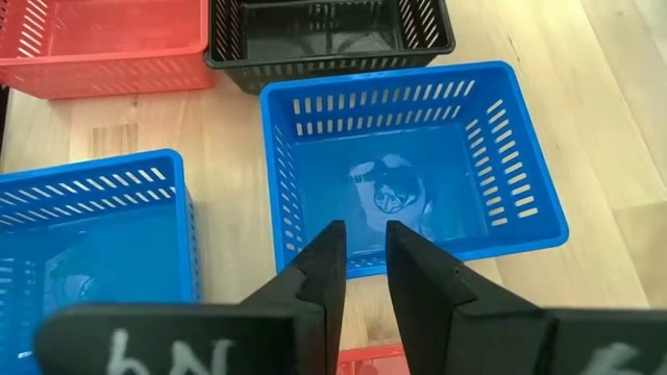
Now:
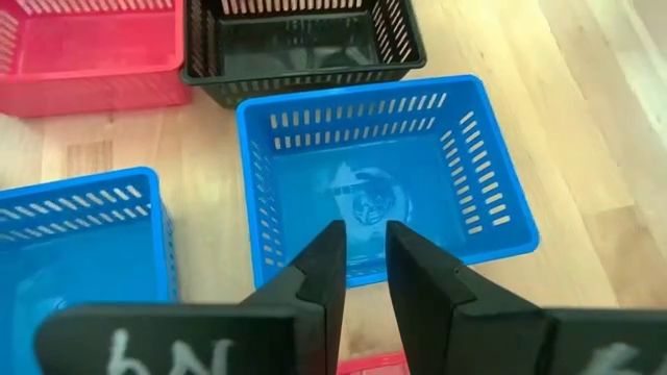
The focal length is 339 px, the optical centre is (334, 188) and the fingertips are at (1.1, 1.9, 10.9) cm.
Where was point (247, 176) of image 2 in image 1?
[270, 161]
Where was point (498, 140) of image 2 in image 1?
[528, 129]
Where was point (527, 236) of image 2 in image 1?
[556, 230]
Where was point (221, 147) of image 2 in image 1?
[243, 132]
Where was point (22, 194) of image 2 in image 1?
[51, 173]
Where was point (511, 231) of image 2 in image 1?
[538, 224]
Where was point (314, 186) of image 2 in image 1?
[335, 174]
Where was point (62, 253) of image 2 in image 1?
[87, 234]
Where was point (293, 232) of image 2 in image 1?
[314, 219]
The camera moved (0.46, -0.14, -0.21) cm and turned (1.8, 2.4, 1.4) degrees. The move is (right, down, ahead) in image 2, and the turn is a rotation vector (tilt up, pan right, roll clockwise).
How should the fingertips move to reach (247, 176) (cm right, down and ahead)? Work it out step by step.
In image 1: (270, 161)
Lens distortion: small
Corrected for the turn = (270, 161) rotated by (-1.8, -2.4, -1.4) degrees = (255, 173)
Disparity in x = 255 − 247 = 8 px, too small to triangulate
Depth ≈ 17.7 cm
Right of the camera = (x − centre x) × depth ÷ focal length = (247 − 334) × 17.7 ÷ 339 = -4.5 cm
Down from the camera = (y − centre y) × depth ÷ focal length = (176 − 188) × 17.7 ÷ 339 = -0.6 cm
Offset = (right, down, depth) − fingertips = (-4.5, -0.6, 17.7) − (1.1, 1.9, 10.9) = (-5.6, -2.5, 6.8) cm
Is that point where the fingertips would close? no
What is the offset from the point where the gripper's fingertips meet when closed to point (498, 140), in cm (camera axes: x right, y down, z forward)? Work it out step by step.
In image 1: (528, 129)
Lens distortion: small
Corrected for the turn = (528, 129) rotated by (-1.8, -2.4, -1.4) degrees = (507, 137)
Disparity in x = 507 − 498 = 9 px, too small to triangulate
Depth ≈ 19.9 cm
Right of the camera = (x − centre x) × depth ÷ focal length = (498 − 334) × 19.9 ÷ 339 = 9.6 cm
Down from the camera = (y − centre y) × depth ÷ focal length = (140 − 188) × 19.9 ÷ 339 = -2.8 cm
Offset = (right, down, depth) − fingertips = (9.6, -2.8, 19.9) − (1.1, 1.9, 10.9) = (8.5, -4.7, 9.0) cm
Is that point where the fingertips would close? no
